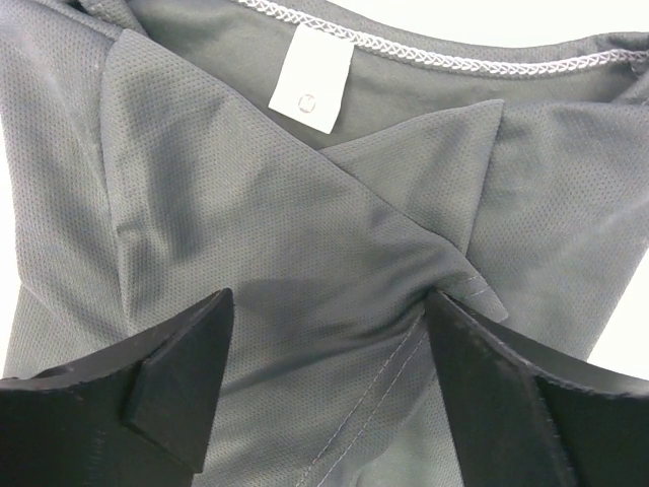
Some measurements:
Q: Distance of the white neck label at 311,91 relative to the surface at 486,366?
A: Around 10.4 centimeters
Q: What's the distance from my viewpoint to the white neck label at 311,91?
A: Around 13.9 centimeters
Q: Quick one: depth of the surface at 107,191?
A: Around 14.8 centimeters
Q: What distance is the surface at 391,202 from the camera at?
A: Around 14.7 centimeters
